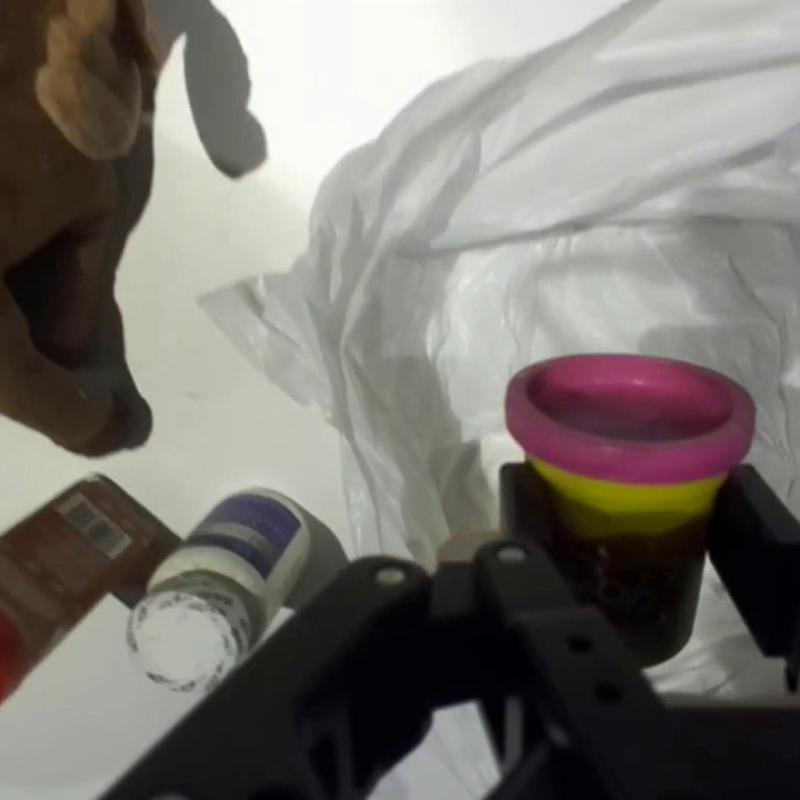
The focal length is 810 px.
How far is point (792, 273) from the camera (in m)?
0.304
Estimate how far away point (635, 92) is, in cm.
25.9
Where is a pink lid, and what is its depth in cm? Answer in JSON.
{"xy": [625, 418], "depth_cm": 18.4}
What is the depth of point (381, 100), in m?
0.304
